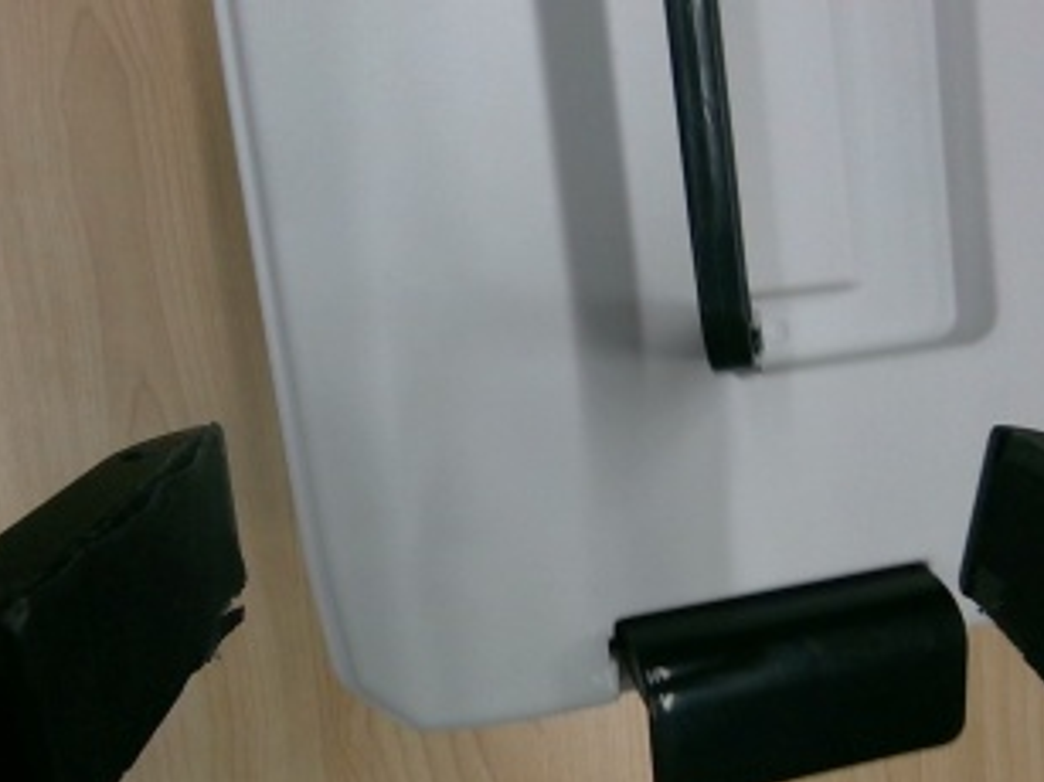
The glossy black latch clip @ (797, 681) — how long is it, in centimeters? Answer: Roughly 6.5 centimeters.
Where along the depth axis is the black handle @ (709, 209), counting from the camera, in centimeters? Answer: Roughly 12.7 centimeters.
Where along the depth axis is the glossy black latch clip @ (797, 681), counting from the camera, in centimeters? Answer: Roughly 13.9 centimeters.
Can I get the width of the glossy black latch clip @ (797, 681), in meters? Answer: Roughly 0.034 meters.
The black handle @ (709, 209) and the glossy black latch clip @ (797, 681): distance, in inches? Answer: Roughly 3.5 inches.
